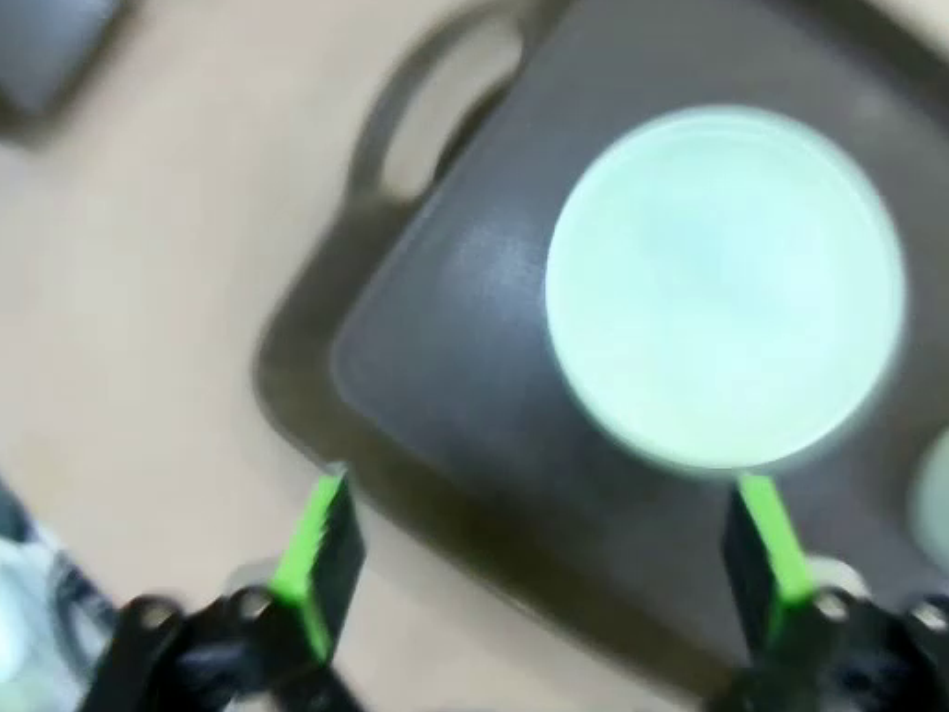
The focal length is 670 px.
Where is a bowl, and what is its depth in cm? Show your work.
Location: (723, 286)
Endpoints: (726, 107), (726, 471)
Size in the image = 471 − 107 = 364 px
True size ≈ 11.7 cm
Depth = focal length × true size ÷ size in the image = 670 × 11.7 ÷ 364 = 21.5 cm
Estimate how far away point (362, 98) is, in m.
0.268
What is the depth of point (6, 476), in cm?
27.6
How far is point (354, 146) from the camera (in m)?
0.267
